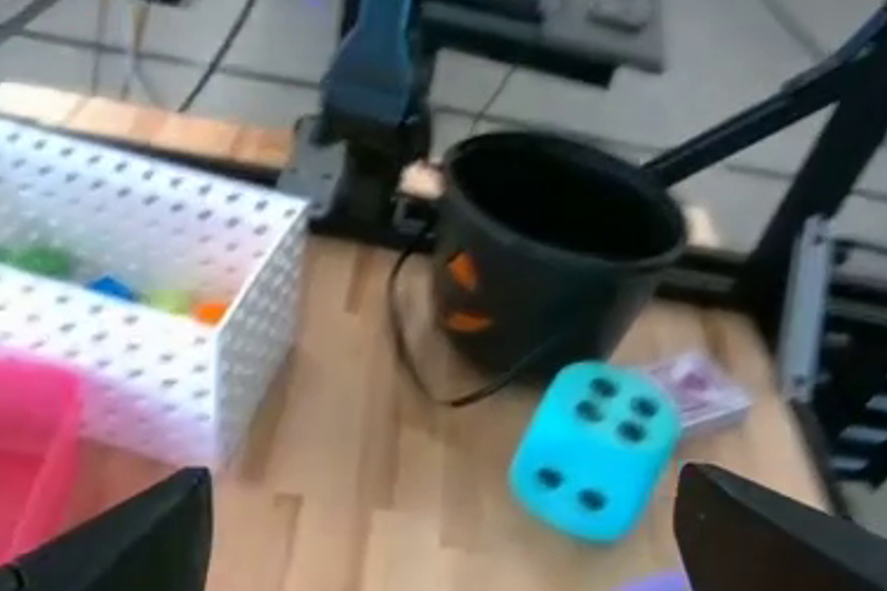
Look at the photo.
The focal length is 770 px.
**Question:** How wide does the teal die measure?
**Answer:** Somewhere near 7.8 centimetres.

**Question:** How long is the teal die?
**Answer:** Around 11.0 centimetres long.

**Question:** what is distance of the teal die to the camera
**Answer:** That's 43.9 centimetres.

